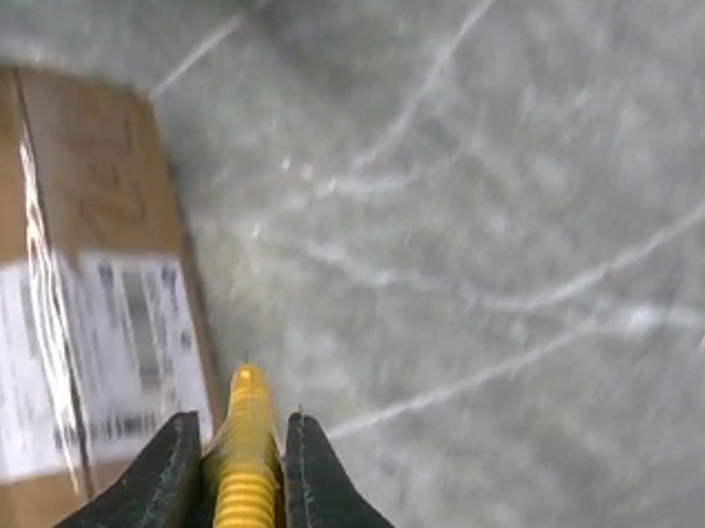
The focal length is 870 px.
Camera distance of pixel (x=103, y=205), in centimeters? around 32.9 cm
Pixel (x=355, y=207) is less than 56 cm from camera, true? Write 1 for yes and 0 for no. 1
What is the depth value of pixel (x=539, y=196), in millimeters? around 418 mm
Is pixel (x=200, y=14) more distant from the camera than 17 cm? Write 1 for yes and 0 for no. 1
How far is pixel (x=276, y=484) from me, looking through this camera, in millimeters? around 123 mm
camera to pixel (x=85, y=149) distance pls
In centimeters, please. around 33.0 cm
